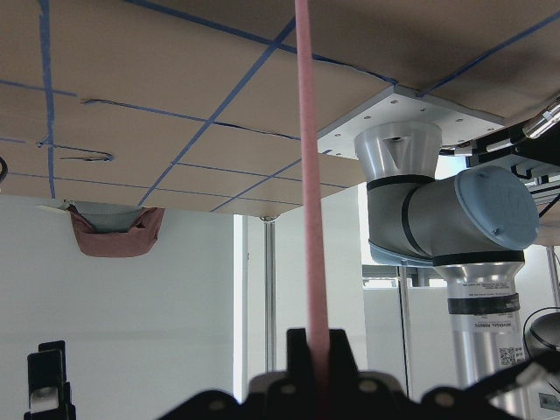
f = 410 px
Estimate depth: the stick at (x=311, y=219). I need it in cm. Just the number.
16.3
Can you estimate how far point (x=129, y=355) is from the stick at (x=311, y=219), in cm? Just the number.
240.6
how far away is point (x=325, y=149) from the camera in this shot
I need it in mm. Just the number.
784
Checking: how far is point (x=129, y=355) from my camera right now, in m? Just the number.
2.262
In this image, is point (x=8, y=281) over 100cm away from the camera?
yes
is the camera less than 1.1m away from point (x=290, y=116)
yes
